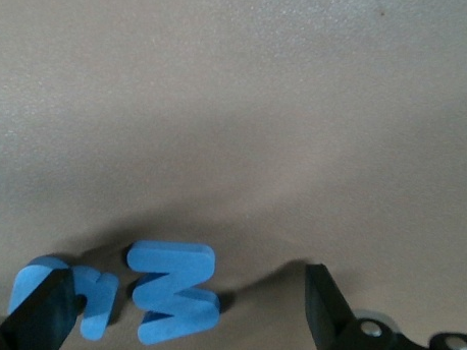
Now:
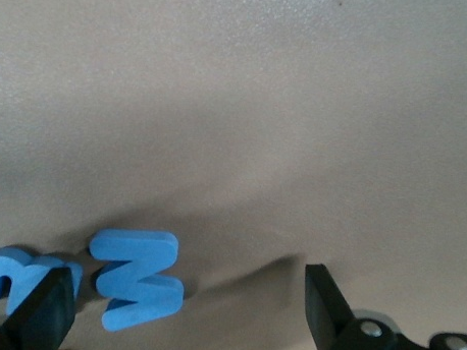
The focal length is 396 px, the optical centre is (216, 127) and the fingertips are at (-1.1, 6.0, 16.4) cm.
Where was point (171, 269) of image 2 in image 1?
[208, 282]
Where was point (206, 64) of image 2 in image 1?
[245, 75]
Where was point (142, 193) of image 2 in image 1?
[179, 205]
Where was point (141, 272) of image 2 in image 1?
[177, 284]
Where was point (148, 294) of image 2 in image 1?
[184, 308]
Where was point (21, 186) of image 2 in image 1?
[61, 196]
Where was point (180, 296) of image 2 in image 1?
[217, 311]
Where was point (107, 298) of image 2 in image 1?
[143, 310]
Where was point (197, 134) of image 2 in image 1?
[235, 145]
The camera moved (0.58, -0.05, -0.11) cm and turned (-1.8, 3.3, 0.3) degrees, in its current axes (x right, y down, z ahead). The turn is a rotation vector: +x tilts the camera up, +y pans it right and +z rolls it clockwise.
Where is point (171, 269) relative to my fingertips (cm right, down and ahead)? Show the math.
Same point in image 1: (208, 282)
Lens distortion: small
Without the rotation = (208, 282) rotated by (1.8, -3.3, -0.3) degrees = (186, 268)
Parallax in x = 186 - 171 = 15 px
Pixels from centre = 186 - 216 = -30 px
Depth = (focal length * move right - pixels from centre * move ahead) / parallax = (396 * 0.58 - (-30) * (-0.11)) / 15 = (229.68 - 3.3) / 15 = 226.38 / 15 = 15.1 cm
Right of the camera = (x - centre x) * depth / focal length = (171 - 216) * 15.1 / 396 = -1.7 cm
Down from the camera = (y - centre y) * depth / focal length = (269 - 127) * 15.1 / 396 = 5.4 cm
Offset = (right, down, depth) - fingertips = (-1.7, 5.4, 15.1) - (-1.1, 6.0, 16.4) = (-0.6, -0.6, -1.3) cm
Would the fingertips close on that exact spot? yes
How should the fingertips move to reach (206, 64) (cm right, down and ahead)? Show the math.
Same point in image 1: (245, 75)
Lens distortion: small
Without the rotation = (245, 75) rotated by (1.8, -3.3, -0.3) degrees = (222, 62)
Parallax in x = 222 - 206 = 16 px
Pixels from centre = 222 - 216 = 6 px
Depth = (focal length * move right - pixels from centre * move ahead) / parallax = (396 * 0.58 - 6 * (-0.11)) / 16 = (229.68 - (-0.66)) / 16 = 230.34 / 16 = 14.4 cm
Right of the camera = (x - centre x) * depth / focal length = (206 - 216) * 14.4 / 396 = -0.4 cm
Down from the camera = (y - centre y) * depth / focal length = (64 - 127) * 14.4 / 396 = -2.3 cm
Offset = (right, down, depth) - fingertips = (-0.4, -2.3, 14.4) - (-1.1, 6.0, 16.4) = (0.7, -8.3, -2.0) cm
Would the fingertips close on that exact spot? no
